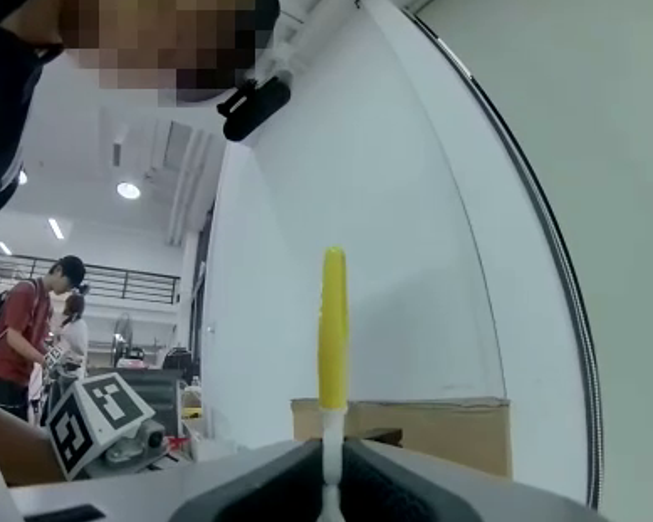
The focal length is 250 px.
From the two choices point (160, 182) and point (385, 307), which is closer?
point (385, 307)

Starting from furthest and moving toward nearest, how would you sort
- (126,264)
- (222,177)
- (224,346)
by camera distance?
1. (126,264)
2. (222,177)
3. (224,346)

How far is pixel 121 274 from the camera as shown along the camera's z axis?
490.9 centimetres

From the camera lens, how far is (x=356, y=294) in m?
0.60

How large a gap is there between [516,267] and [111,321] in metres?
6.69

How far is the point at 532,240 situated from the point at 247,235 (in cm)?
139.5

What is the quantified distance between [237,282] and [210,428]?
117.5cm

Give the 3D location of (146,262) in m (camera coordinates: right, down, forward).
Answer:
(-4.184, -0.118, 5.295)

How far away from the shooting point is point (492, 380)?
0.30 meters

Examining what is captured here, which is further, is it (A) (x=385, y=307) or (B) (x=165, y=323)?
(B) (x=165, y=323)

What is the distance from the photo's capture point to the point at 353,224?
68.0 centimetres

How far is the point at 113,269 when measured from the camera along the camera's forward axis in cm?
480.6

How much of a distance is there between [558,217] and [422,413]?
0.48 m

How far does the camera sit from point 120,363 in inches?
45.63

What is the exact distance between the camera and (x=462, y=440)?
0.887ft

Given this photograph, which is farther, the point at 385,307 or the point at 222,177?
the point at 222,177

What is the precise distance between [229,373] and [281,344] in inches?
27.49

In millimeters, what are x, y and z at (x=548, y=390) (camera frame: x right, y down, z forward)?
(274, 145, 217)

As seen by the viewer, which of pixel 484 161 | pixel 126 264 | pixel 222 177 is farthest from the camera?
pixel 126 264

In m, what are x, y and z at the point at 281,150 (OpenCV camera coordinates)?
(-0.237, -0.587, 1.316)

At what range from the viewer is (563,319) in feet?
0.76

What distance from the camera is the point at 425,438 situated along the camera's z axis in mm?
316

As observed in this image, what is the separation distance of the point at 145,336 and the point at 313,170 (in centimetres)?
584.9
